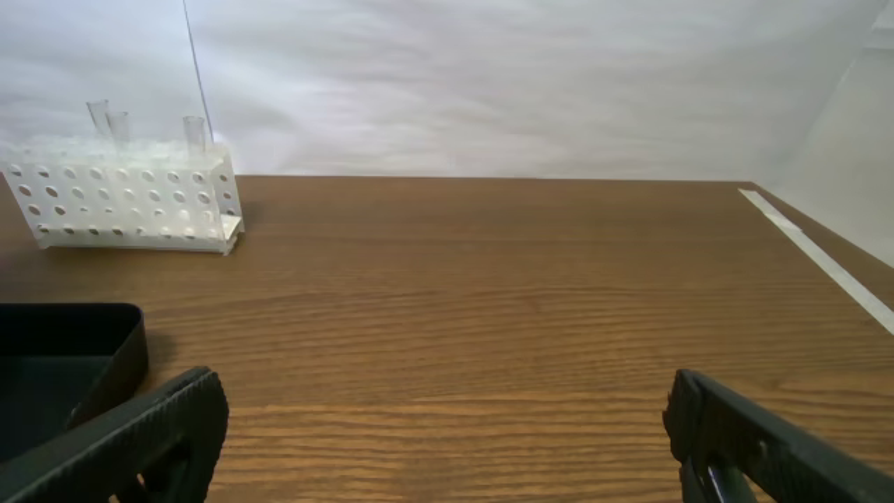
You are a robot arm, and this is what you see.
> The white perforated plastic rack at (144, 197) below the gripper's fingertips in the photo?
no
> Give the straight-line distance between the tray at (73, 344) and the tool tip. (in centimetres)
34.8
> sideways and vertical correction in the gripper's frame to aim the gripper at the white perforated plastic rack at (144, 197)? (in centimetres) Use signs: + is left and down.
[28.0, 7.6]
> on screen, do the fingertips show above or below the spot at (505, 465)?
above
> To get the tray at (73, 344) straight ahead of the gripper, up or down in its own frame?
down
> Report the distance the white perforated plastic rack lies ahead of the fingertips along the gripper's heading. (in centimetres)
31.2
